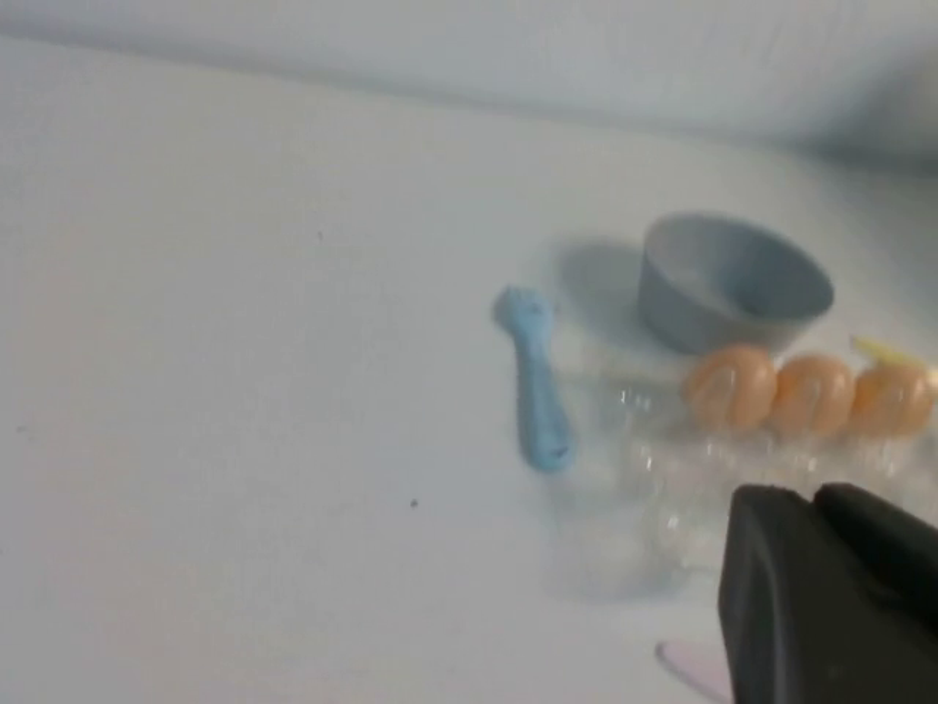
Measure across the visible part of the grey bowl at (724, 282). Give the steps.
True size ≈ 12.6 cm
Opposite edges: (639, 283), (831, 283)
Size in the image = 831 − 639 = 192 px
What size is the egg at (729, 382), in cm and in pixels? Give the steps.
True size ≈ 4.4 cm
Opposite edges: (729, 346), (729, 429)
Size in the image = 429 − 346 = 83 px
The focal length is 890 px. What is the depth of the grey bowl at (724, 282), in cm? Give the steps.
Depth = focal length × true size / size in the image = 890 × 12.6 / 192 = 58.4 cm
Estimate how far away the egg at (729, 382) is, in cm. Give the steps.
Depth = focal length × true size / size in the image = 890 × 4.4 / 83 = 47.2 cm
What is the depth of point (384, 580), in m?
0.39
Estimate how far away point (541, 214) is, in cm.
65.8
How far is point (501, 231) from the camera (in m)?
0.63
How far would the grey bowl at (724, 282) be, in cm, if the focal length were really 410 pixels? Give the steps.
Depth = focal length × true size / size in the image = 410 × 12.6 / 192 = 26.9 cm
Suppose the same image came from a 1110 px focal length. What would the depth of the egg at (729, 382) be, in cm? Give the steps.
Depth = focal length × true size / size in the image = 1110 × 4.4 / 83 = 58.8 cm
